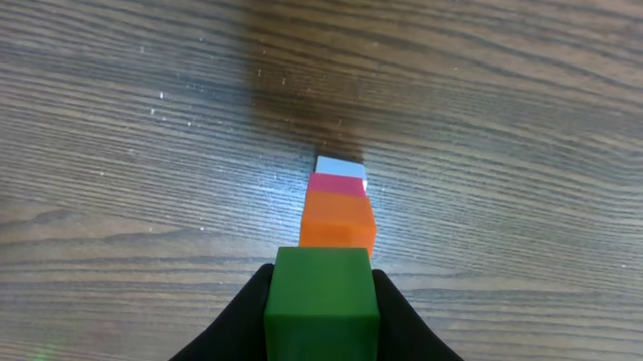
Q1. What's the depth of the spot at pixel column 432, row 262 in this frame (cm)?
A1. About 20.4 cm

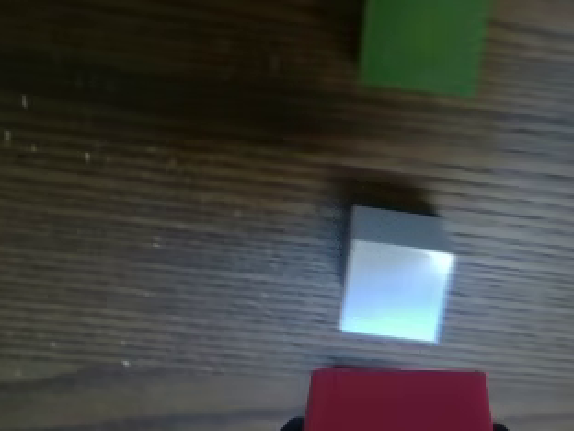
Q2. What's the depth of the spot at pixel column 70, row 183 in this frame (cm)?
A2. About 17.2 cm

